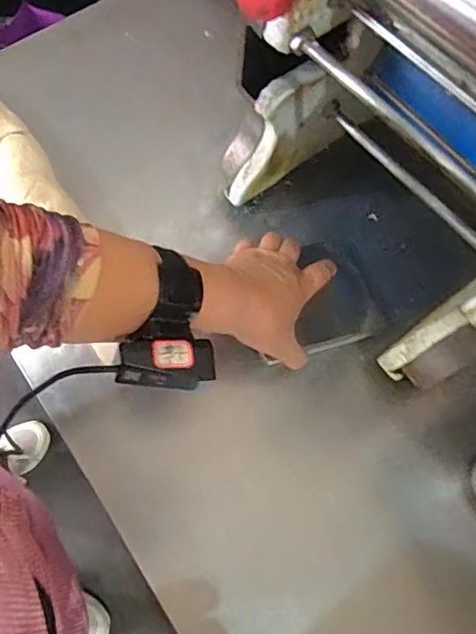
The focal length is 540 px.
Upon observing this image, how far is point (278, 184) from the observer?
23.82 inches

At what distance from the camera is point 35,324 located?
0.33 metres

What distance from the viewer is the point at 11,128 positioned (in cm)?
51.2

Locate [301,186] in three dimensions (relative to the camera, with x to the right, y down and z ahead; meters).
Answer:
(0.063, -0.149, 0.610)

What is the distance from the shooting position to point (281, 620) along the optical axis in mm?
502

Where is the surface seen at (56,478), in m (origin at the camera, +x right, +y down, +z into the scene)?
(-0.426, 0.361, 1.224)

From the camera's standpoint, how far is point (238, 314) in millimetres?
441

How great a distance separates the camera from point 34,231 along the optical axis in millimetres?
308

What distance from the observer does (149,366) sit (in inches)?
14.74

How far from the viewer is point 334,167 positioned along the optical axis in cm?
61.4

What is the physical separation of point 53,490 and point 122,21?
99.2cm

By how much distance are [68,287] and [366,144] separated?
31.2 cm

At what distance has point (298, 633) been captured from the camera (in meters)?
0.49

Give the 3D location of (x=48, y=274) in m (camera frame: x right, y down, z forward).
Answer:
(-0.117, -0.027, 0.312)
